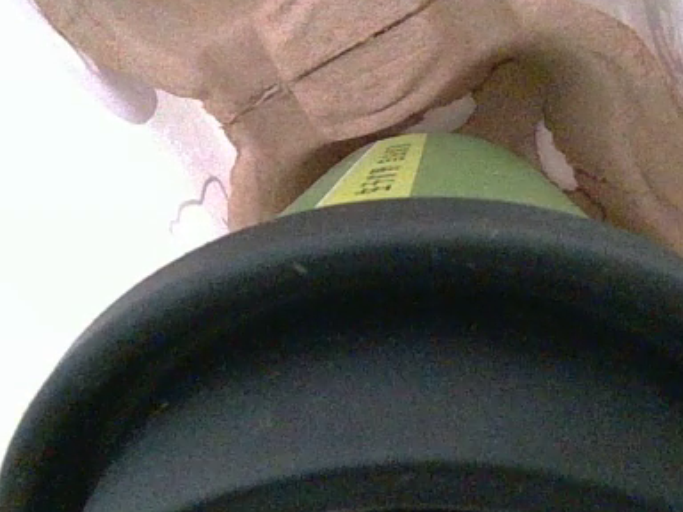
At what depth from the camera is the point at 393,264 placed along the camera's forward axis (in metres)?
0.065

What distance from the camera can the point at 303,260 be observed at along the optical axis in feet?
0.213

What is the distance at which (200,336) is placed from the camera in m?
0.072

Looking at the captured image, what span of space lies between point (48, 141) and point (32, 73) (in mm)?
19

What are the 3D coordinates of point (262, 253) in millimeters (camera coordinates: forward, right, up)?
(66, -7, 0)

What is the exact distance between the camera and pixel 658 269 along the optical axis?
0.063 m

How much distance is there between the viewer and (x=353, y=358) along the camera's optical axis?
2.57 inches

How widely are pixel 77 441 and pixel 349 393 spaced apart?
1.19 inches

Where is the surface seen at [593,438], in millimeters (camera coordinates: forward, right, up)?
(58, 22, -16)

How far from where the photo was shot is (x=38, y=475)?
7.2 cm

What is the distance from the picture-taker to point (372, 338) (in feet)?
0.218

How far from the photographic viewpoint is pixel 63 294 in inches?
9.14

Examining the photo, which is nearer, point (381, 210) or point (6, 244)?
point (381, 210)

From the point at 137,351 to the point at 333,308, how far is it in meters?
0.020

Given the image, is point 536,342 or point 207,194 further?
point 207,194

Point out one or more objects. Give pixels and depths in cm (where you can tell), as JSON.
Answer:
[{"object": "takeout coffee", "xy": [431, 358], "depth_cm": 6.4}, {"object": "brown pulp carrier", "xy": [377, 2]}]

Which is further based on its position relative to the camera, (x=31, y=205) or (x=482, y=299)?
(x=31, y=205)
